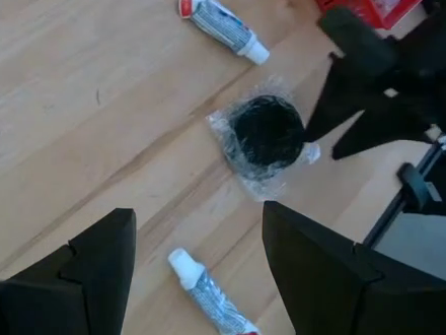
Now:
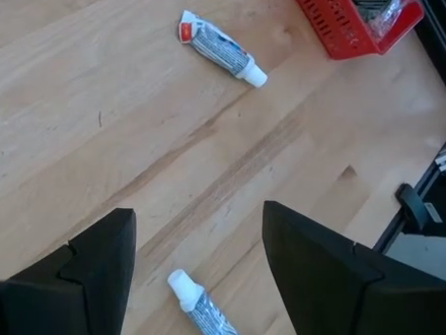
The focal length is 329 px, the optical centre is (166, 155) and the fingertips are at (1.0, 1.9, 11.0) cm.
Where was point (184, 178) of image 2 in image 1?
[184, 157]
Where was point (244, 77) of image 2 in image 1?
[246, 54]
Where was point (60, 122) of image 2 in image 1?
[57, 100]
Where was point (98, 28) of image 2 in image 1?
[96, 3]
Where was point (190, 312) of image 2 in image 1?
[190, 290]
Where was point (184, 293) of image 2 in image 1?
[185, 272]
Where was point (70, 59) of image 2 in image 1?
[66, 35]
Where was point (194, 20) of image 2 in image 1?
out of view
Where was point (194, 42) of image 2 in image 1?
[194, 17]
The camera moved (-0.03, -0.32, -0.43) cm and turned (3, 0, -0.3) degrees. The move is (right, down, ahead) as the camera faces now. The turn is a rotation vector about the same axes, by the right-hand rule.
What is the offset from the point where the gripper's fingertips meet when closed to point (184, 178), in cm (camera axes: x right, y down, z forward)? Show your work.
Match in image 1: (184, 157)
Lens distortion: small
Without the rotation = (184, 157) rotated by (-3, 0, 0.3) degrees = (184, 174)
Shift in y = 174 − 178 = -4 px, too small to triangulate
Depth by eye ≈ 29.0 cm
Right of the camera = (x − centre x) × depth / focal length = (184 − 166) × 29.0 / 329 = 1.6 cm
Down from the camera = (y − centre y) × depth / focal length = (178 − 155) × 29.0 / 329 = 2.0 cm
From the fingertips = (right, down, depth) − fingertips = (1.6, 2.0, 29.0) − (1.0, 1.9, 11.0) = (0.6, 0.1, 18.0) cm
Between the fingers? no
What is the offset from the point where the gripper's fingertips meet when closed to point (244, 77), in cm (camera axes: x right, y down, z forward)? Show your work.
Match in image 1: (246, 54)
Lens distortion: small
Without the rotation = (246, 54) rotated by (-3, 0, 0.3) degrees = (245, 73)
Shift in y = 73 − 77 = -4 px, too small to triangulate
Depth by eye ≈ 31.7 cm
Right of the camera = (x − centre x) × depth / focal length = (244 − 166) × 31.7 / 329 = 7.5 cm
Down from the camera = (y − centre y) × depth / focal length = (77 − 155) × 31.7 / 329 = -7.5 cm
From the fingertips = (right, down, depth) − fingertips = (7.5, -7.5, 31.7) − (1.0, 1.9, 11.0) = (6.5, -9.4, 20.7) cm
Between the fingers? no
